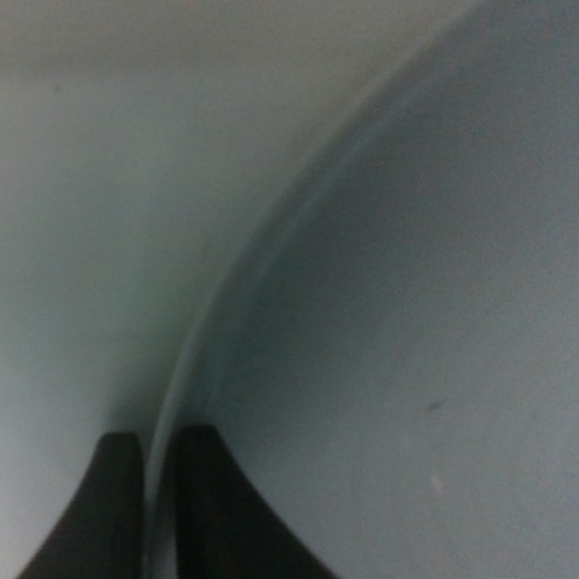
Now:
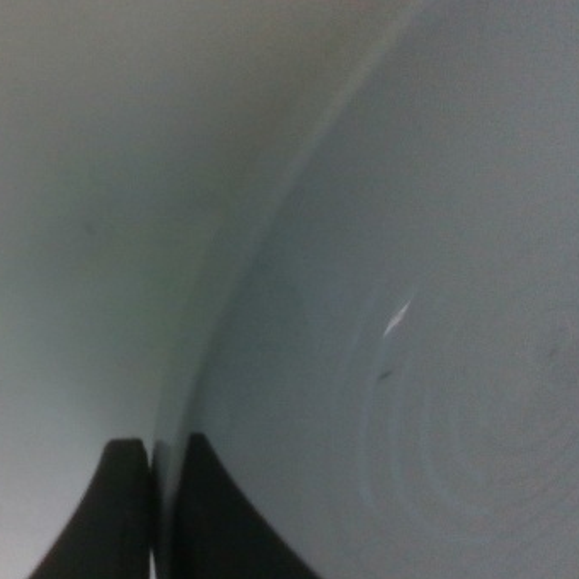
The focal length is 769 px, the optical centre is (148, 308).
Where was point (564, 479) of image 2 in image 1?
out of view
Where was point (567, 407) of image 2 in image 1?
out of view
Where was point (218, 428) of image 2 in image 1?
moved
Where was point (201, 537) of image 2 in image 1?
on the gripper
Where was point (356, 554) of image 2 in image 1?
out of view
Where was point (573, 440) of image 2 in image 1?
out of view
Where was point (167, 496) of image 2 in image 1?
on the gripper
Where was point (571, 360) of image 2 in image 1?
out of view
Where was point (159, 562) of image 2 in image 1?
on the gripper
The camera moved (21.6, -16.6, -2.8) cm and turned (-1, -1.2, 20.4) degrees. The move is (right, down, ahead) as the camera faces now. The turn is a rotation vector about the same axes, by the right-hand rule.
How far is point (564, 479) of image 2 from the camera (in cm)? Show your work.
In image 1: out of view, so can't triangulate
Depth by eye ≈ 16.3 cm
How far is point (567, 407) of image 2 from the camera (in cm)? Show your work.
In image 1: out of view, so can't triangulate
Depth by eye ≈ 15.3 cm
